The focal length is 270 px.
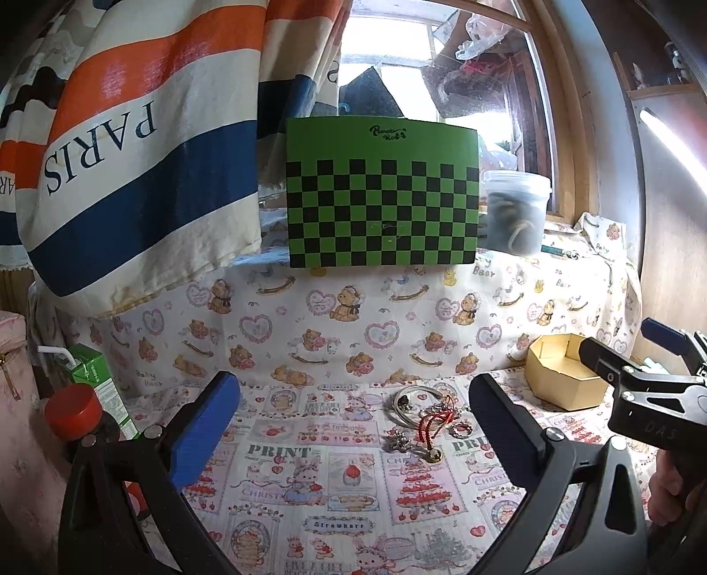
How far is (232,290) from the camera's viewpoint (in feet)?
0.840

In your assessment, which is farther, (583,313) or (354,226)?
(583,313)

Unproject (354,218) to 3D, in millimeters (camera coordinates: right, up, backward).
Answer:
(2, 64, -220)

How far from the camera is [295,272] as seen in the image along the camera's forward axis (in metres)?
0.255

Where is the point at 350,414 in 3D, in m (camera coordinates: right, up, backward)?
(-0.001, -0.115, -0.245)

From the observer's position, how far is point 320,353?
0.281 m

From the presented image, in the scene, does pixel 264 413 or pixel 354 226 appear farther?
pixel 264 413

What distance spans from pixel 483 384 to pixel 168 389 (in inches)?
13.68

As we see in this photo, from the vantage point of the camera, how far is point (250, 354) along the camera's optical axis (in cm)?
27.7

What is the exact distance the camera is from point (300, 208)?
0.215 metres

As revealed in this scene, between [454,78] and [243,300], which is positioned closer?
[243,300]

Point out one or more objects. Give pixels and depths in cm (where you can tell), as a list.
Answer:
- red-capped bottle (73, 412)
- striped curtain (133, 155)
- green checkered box (382, 195): 21.4 cm
- small ring (462, 428)
- silver bangle (413, 398)
- green carton (100, 381)

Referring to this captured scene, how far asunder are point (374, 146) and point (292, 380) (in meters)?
0.253

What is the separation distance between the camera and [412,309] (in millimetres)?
275

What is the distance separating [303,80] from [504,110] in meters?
1.423

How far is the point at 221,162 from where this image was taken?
177 millimetres

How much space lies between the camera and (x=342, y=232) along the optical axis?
0.224 m

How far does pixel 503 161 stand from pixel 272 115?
0.456 metres
